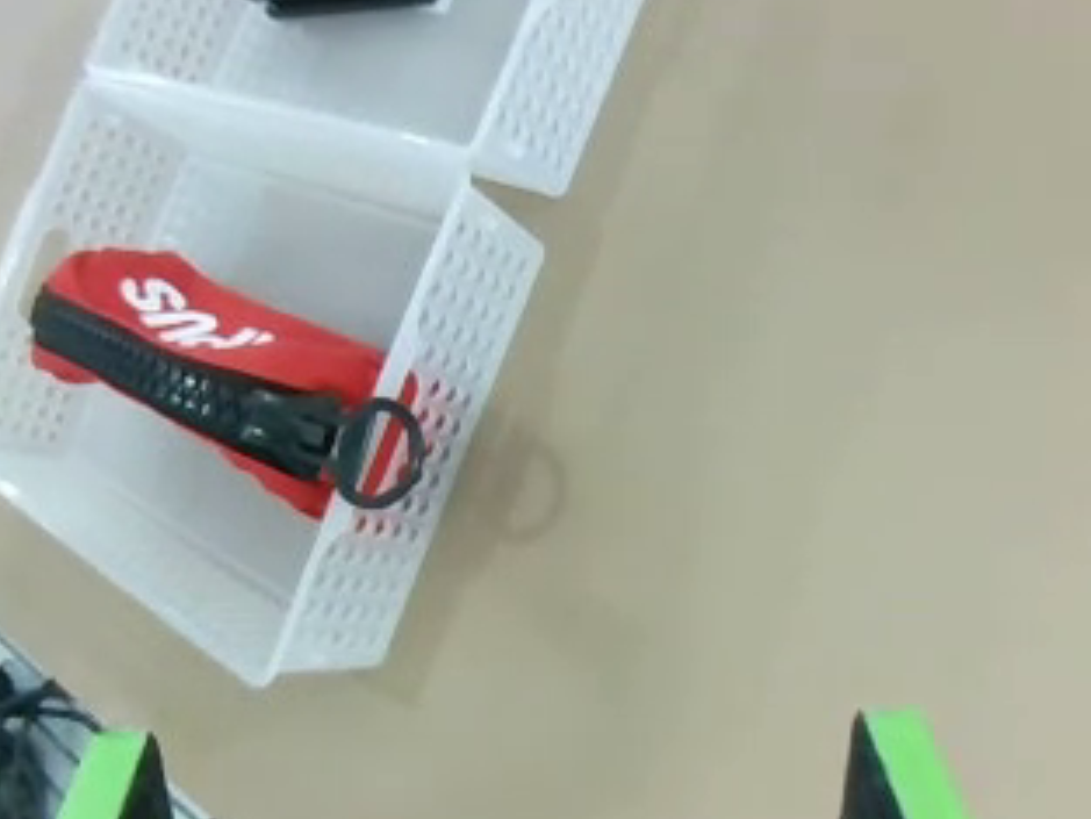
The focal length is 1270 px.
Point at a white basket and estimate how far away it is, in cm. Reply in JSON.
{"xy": [165, 507], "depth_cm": 62.8}
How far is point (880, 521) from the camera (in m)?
0.42
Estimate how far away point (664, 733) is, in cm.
44.4
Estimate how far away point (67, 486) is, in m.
0.63
